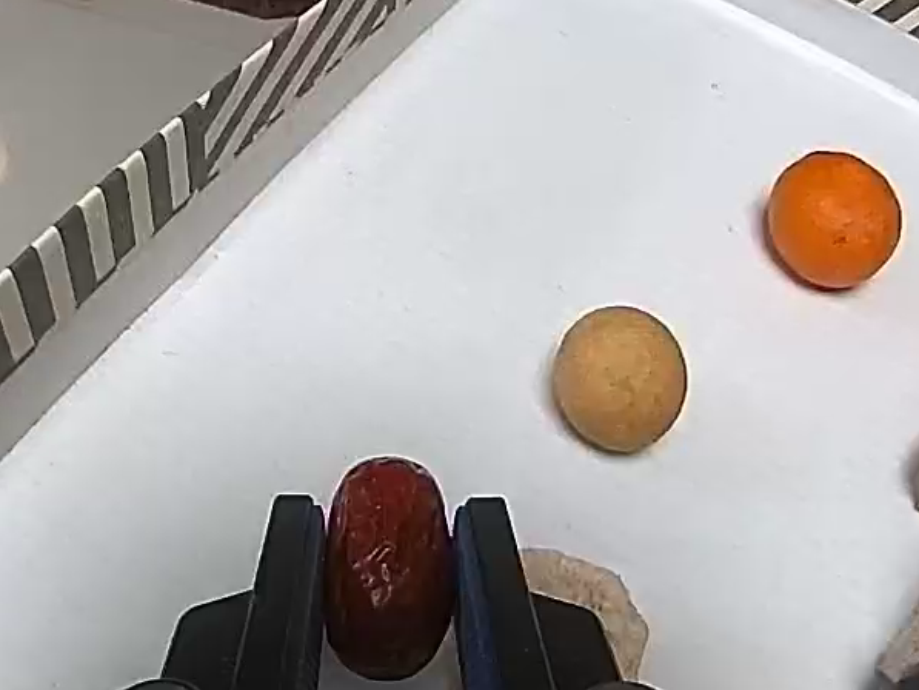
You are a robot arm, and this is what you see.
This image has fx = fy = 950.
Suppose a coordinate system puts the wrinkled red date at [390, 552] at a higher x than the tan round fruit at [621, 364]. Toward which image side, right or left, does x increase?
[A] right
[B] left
[B] left

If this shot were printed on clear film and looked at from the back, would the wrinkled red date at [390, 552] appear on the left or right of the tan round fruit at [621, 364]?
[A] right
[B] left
[A] right

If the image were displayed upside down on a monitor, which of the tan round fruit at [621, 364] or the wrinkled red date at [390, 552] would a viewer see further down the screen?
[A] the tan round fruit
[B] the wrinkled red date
[A] the tan round fruit

